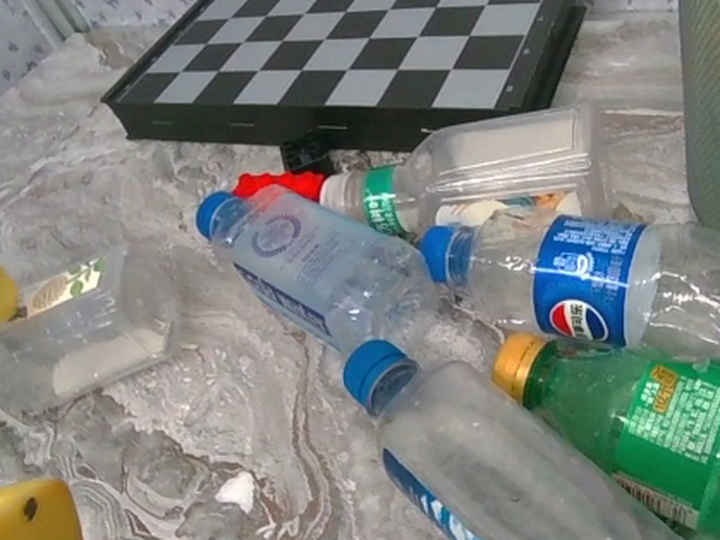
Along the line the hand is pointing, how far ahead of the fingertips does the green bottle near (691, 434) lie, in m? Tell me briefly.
About 0.108 m, forward only.

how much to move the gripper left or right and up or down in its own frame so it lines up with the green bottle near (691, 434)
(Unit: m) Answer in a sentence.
To center the green bottle near (691, 434) on the tool axis, the gripper moves 0.097 m right and 0.079 m down.

